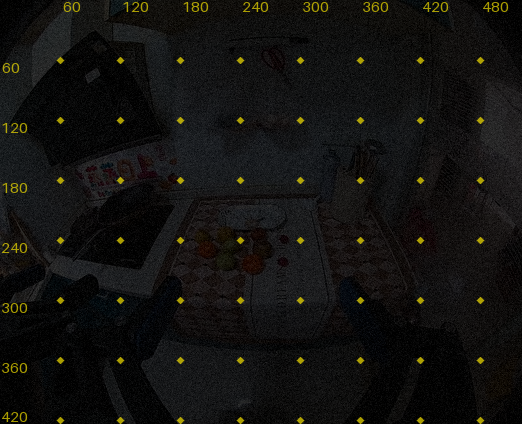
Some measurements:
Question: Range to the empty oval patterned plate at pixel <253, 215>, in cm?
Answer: about 84.8 cm

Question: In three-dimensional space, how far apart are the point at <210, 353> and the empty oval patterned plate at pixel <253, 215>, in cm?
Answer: about 92.6 cm

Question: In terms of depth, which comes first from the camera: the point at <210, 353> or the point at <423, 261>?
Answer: the point at <423, 261>

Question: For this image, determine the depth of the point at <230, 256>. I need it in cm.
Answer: about 63.8 cm

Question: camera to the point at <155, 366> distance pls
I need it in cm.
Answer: about 94.4 cm

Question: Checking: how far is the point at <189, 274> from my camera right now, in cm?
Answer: about 63.3 cm

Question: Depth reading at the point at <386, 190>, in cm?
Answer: about 80.8 cm

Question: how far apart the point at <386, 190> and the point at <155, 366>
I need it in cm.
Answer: about 169.5 cm

